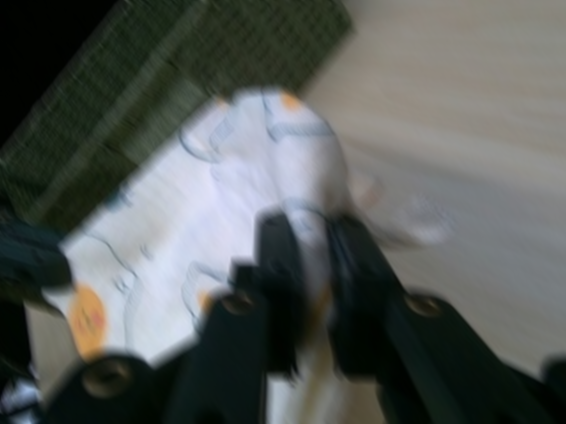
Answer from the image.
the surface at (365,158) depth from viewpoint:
284 mm
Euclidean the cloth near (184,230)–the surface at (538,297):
167 mm
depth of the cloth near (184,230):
172 mm
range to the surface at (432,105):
273 mm
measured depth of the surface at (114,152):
296 mm
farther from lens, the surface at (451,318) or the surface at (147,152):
the surface at (147,152)
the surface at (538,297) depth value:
182 mm
